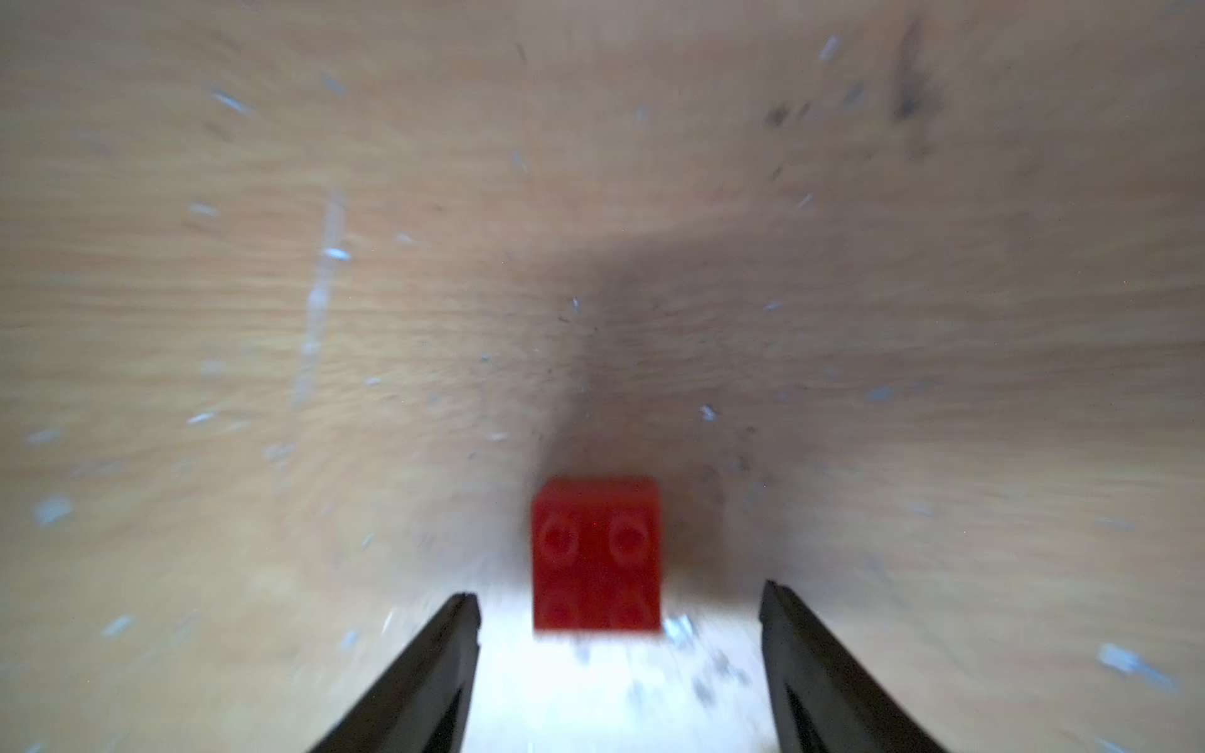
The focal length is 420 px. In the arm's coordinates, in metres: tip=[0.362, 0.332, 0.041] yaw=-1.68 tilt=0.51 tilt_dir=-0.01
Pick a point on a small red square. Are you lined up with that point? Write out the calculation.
Small red square: at (597, 553)
Where the gripper would land: (613, 606)
Error right in the image ≈ -0.004 m
Error up in the image ≈ 0.011 m
Image right, in the arm's axes = (cos(yaw), sin(yaw)) = (cos(-1.68), sin(-1.68)) = (-0.109, -0.994)
Image up, in the arm's axes = (-sin(yaw), cos(yaw)) = (0.994, -0.109)
Move = error right * image right + error up * image up = -0.004 * (-0.109, -0.994) + 0.011 * (0.994, -0.109) = (0.011, 0.003) m
Goal = tip + move = (0.362, 0.332) + (0.011, 0.003) = (0.373, 0.335) m
Length of the move = sqrt(0.011^2 + 0.003^2) = 0.011 m
Lined up (within 0.02 m)? 0.011 < 0.02, so yes
